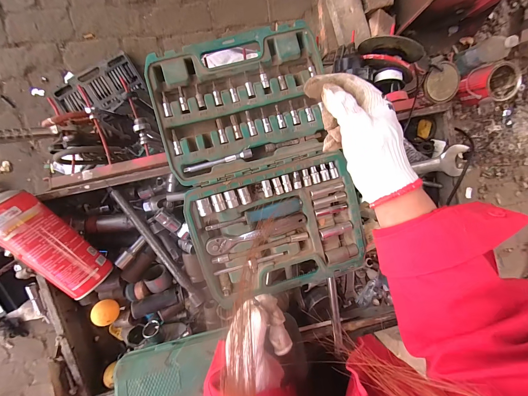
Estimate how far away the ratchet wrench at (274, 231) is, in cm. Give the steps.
Opposite edges: (205, 249), (305, 220)
Physical span parallel to the image plane: about 15.6 cm
Span in pixels = sqrt((305 - 205)^2 + (249 - 220)^2) = 104 px
Focal length: about 250 px
Depth = focal length * physical span / span in pixels = 250 * 15.6 / 104 = 37.5 cm
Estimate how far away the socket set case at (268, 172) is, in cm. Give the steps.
Opposite edges: (225, 37), (292, 289)
Physical span parallel to the image plane: about 38.7 cm
Span in pixels = sqrt((292 - 225)^2 + (289 - 37)^2) = 261 px
Depth = focal length * physical span / span in pixels = 250 * 38.7 / 261 = 37.1 cm
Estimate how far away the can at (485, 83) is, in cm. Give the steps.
Opposite edges: (458, 86), (522, 79)
Physical span parallel to the image plane: about 26.1 cm
Span in pixels = sqrt((522 - 458)^2 + (86 - 79)^2) = 64 px
Depth = focal length * physical span / span in pixels = 250 * 26.1 / 64 = 102.0 cm
